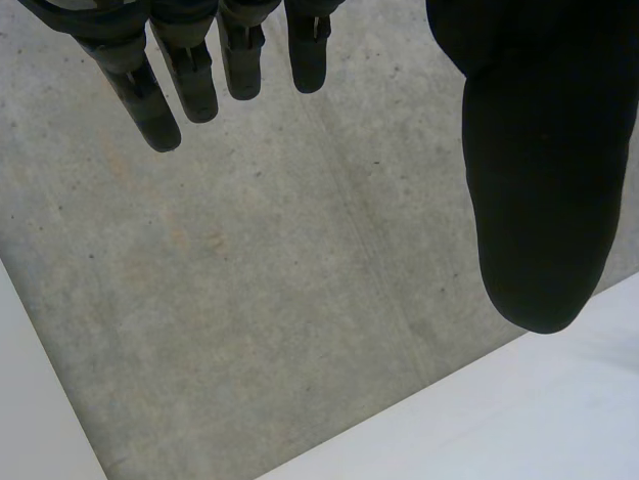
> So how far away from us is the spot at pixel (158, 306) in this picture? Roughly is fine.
around 684 mm
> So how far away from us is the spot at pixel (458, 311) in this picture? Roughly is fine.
around 772 mm
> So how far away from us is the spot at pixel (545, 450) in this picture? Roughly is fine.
around 490 mm
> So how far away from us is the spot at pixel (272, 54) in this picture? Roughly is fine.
around 723 mm
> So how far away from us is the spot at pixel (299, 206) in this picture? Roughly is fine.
around 726 mm
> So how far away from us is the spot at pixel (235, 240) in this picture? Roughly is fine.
around 707 mm
